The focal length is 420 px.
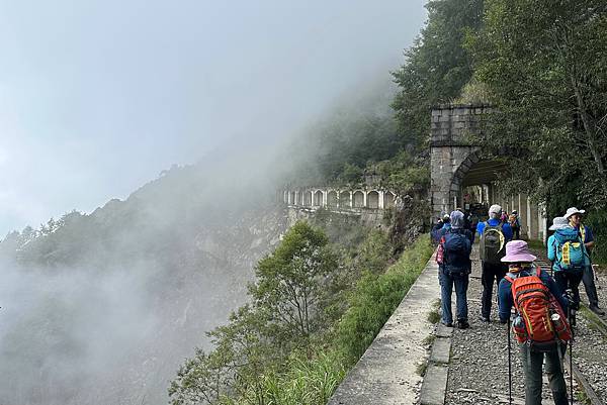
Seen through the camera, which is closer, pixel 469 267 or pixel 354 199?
pixel 469 267

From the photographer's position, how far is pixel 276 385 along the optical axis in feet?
16.0

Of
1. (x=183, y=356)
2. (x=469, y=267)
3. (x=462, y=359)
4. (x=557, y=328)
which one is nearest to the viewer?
(x=557, y=328)

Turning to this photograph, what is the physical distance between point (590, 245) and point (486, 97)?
10.2 m

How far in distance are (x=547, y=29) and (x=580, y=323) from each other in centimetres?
693

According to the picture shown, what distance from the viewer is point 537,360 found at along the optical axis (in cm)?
298

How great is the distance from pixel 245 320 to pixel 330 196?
15.2 meters

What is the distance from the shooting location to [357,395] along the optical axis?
359 centimetres

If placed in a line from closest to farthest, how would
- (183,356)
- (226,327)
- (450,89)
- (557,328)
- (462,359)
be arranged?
(557,328), (462,359), (226,327), (450,89), (183,356)

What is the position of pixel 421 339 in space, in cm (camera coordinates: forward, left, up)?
(501, -141, -164)

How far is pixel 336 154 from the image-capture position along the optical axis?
40.2 metres

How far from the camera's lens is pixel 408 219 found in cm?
1945

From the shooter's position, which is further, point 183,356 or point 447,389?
point 183,356

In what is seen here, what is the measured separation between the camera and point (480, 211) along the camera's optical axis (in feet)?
87.0

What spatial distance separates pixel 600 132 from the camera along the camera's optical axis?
9.94m

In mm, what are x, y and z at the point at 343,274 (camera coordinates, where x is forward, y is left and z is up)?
(21641, -2063, -3709)

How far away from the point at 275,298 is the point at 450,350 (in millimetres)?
11356

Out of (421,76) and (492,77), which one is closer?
(492,77)

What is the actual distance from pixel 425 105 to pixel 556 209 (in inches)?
484

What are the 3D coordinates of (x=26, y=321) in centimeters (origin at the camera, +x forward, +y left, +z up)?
(5575, 3680, -1588)

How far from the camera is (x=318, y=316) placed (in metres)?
15.9

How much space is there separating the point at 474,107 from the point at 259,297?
1010cm

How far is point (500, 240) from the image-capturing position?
539 cm
